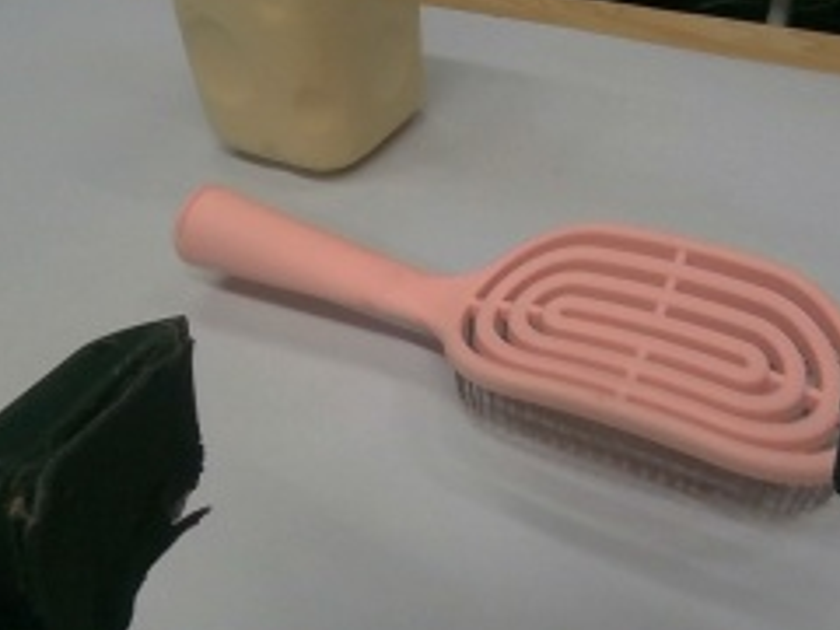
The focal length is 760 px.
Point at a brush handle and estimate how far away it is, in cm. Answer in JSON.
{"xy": [236, 239], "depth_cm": 25.7}
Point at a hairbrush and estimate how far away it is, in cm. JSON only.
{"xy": [649, 348], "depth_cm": 20.3}
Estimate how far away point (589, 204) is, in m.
0.307
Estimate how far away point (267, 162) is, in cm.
34.7
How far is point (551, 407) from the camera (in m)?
0.201
